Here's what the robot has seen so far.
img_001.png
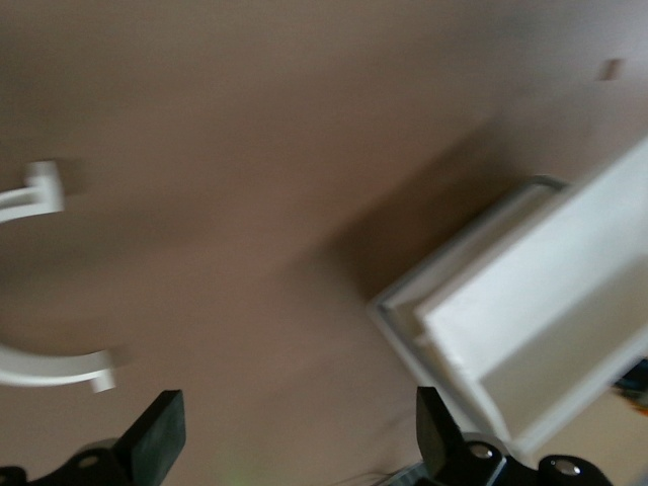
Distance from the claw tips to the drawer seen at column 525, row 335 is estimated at 11.8in.
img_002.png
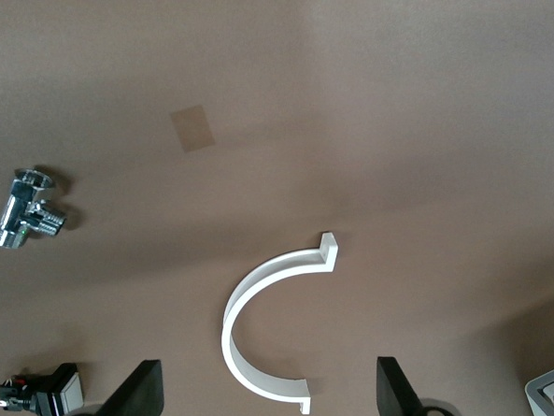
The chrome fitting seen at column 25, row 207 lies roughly 8.3in from the fingertips.
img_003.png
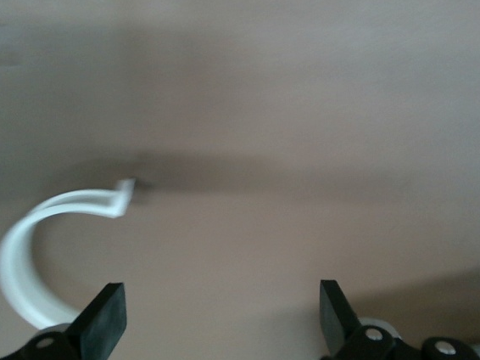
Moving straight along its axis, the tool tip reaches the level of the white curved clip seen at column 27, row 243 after 5.5in.
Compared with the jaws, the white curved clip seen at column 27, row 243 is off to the left.
